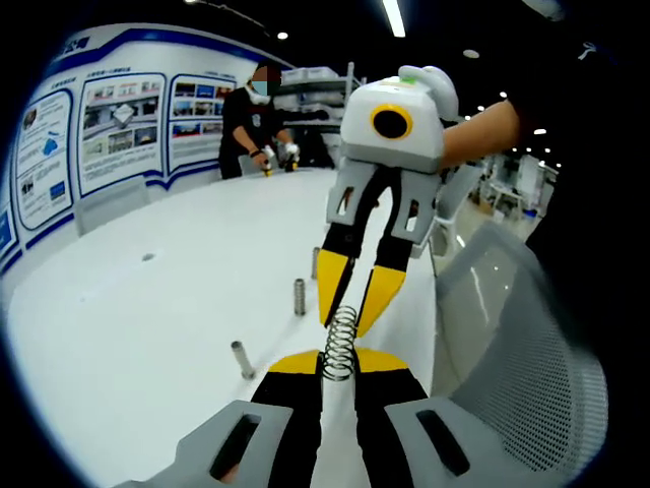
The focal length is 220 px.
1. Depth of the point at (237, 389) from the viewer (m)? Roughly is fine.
It's about 0.18 m away.
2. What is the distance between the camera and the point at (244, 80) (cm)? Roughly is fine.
About 204 cm.
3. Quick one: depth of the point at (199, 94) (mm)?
Roughly 1581 mm.
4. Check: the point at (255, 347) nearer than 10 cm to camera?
Nope
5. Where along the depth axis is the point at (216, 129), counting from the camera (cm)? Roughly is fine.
The point at (216, 129) sits about 202 cm away.
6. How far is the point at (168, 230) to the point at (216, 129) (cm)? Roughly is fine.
My estimate is 222 cm.
